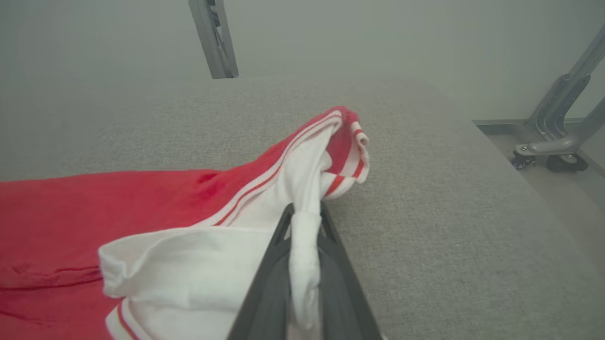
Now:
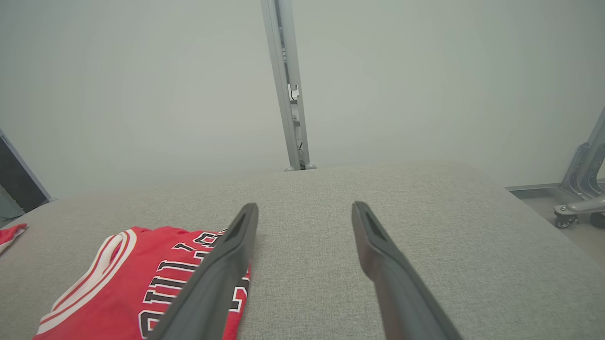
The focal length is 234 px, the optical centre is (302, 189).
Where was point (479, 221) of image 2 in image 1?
[423, 167]
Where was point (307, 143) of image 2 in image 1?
[233, 48]
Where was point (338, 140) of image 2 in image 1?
[276, 45]
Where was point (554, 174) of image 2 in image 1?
[523, 109]
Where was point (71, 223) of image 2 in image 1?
out of view
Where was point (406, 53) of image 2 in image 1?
out of view
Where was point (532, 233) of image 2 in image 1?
[495, 188]
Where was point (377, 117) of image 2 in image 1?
[329, 13]
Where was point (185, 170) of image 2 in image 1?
[69, 82]
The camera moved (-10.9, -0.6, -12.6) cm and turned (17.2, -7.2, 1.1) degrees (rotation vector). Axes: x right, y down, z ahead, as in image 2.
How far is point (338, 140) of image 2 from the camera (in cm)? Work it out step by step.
Match in image 1: (276, 45)
Lens distortion: small
Corrected for the turn = (276, 45) rotated by (-17.2, 7.2, -1.1) degrees = (305, 130)
Parallax in x = 305 - 338 = -33 px
Pixels from centre = 305 - 302 = 3 px
Depth = (focal length * move right - pixels from centre * move ahead) / parallax = (234 * (-10.9) - 3 * (-12.6)) / (-33) = (-2550.6 - (-37.8)) / (-33) = -2512.8 / (-33) = 76.1 cm
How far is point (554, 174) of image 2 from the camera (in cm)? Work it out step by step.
Match in image 1: (523, 109)
Lens distortion: too large to triangulate
Depth ~ 78.3 cm
